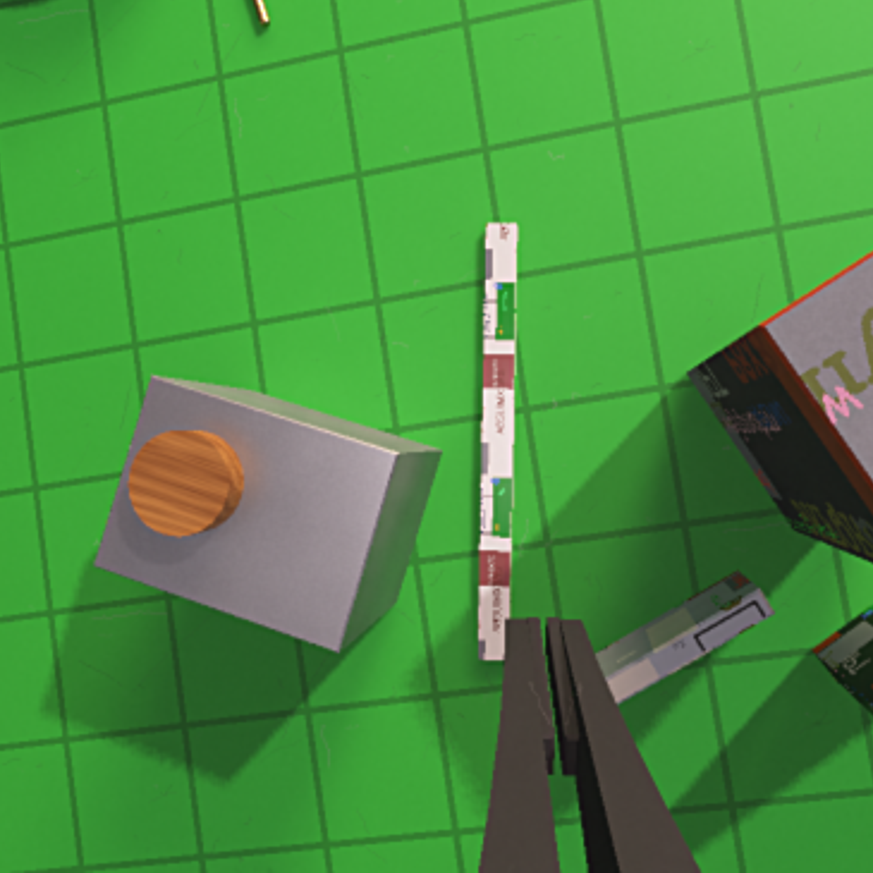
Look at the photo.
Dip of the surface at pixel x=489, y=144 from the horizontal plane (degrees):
0
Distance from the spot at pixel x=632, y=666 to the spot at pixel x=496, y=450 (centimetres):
7
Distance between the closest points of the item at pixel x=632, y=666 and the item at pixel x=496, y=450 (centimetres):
2
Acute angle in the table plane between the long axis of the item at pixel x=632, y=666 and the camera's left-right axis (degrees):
32
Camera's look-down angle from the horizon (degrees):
79
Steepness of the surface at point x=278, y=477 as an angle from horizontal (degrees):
0
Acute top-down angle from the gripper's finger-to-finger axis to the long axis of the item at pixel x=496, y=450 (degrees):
90
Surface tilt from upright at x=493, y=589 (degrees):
90
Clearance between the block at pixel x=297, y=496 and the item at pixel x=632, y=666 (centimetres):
6
